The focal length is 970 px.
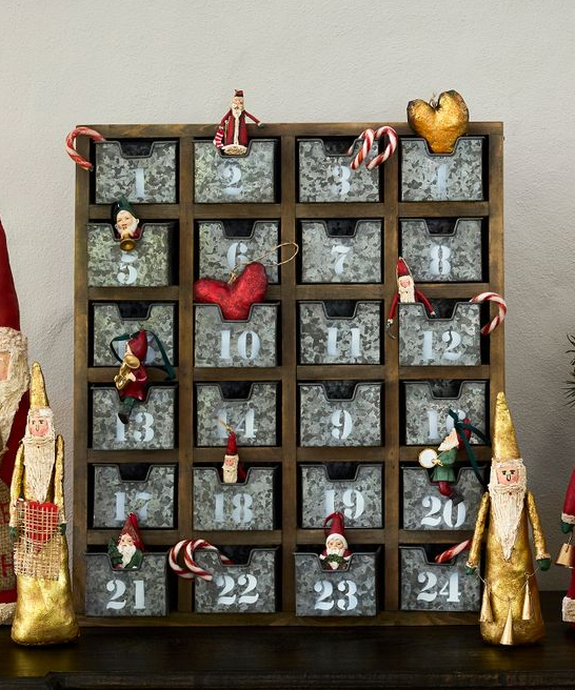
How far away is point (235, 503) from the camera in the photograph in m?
1.31

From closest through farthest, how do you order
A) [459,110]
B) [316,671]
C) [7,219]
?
[316,671]
[459,110]
[7,219]

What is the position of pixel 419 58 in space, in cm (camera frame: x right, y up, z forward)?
(22, 47, 159)

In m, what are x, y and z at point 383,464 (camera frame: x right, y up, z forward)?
(0.13, -0.16, 1.31)

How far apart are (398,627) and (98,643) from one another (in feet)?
1.30

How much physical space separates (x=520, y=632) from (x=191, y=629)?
43 centimetres

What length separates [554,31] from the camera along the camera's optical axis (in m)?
1.59

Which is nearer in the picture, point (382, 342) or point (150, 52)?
point (382, 342)

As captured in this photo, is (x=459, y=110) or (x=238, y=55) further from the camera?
(x=238, y=55)

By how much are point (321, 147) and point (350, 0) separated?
41 centimetres

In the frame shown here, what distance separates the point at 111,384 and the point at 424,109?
1.85 feet

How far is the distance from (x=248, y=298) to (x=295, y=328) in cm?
8

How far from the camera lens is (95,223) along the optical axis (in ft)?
4.35

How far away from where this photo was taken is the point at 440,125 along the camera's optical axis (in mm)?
1308

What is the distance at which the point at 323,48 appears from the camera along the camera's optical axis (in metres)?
1.60

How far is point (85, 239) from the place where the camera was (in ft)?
4.36

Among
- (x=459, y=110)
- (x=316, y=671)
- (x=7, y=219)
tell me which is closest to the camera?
(x=316, y=671)

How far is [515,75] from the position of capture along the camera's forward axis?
1589 mm

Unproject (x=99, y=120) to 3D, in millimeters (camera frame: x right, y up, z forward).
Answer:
(-307, 367, 1588)

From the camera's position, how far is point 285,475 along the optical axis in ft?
4.30

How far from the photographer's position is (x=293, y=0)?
63.2 inches

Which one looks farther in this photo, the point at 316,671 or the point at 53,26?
the point at 53,26

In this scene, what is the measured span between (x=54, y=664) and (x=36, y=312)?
0.66 metres
